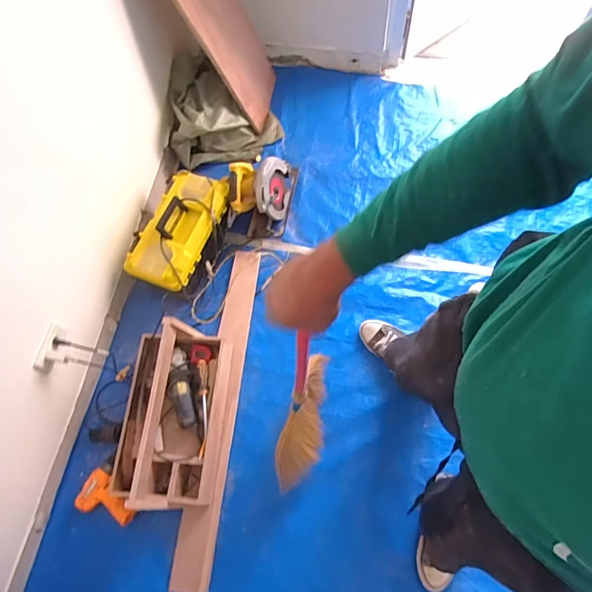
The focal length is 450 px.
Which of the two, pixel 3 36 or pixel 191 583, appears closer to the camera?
pixel 191 583

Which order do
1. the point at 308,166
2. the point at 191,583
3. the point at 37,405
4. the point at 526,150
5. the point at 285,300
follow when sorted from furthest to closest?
the point at 308,166 > the point at 37,405 > the point at 191,583 > the point at 285,300 > the point at 526,150

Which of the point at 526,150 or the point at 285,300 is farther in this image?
the point at 285,300

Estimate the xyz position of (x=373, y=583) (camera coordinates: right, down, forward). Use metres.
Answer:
(0.205, 0.762, 1.169)

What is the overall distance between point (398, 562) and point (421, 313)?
27.90 inches

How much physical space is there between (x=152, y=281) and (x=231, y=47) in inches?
32.46

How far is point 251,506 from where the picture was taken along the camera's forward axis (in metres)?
1.260

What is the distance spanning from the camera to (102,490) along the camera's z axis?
1230 mm

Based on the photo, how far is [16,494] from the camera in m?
1.197

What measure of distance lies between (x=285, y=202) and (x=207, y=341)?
0.577 m

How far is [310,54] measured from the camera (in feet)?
5.866

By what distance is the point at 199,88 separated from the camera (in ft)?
5.315

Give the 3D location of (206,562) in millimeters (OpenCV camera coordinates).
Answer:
(-228, 673, 1122)

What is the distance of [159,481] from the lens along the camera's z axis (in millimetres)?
1258

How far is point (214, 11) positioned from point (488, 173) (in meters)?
1.365

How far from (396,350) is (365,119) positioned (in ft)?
3.818

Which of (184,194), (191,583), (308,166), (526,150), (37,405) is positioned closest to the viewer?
(526,150)

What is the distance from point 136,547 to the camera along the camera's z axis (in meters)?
1.247

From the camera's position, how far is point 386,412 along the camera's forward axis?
131.5 cm

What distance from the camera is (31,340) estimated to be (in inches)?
51.32

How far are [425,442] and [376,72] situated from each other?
1.394 metres

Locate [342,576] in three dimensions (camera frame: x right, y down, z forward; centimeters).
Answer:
(12.6, 75.1, 118.1)
